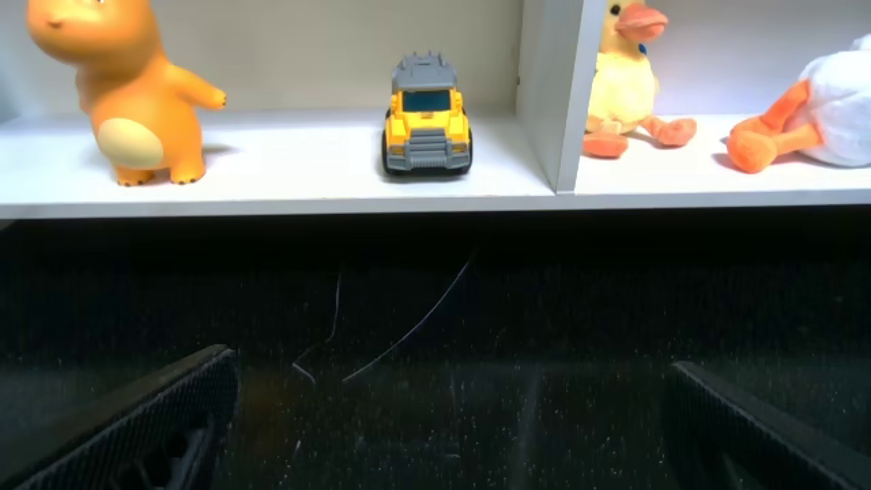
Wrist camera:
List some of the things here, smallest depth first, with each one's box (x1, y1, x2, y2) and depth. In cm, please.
orange dinosaur toy: [27, 0, 226, 186], 28.3 cm
yellow toy truck: [382, 53, 472, 176], 28.6 cm
white plush toy: [728, 34, 871, 173], 29.4 cm
yellow duck plush toy: [584, 0, 697, 158], 33.7 cm

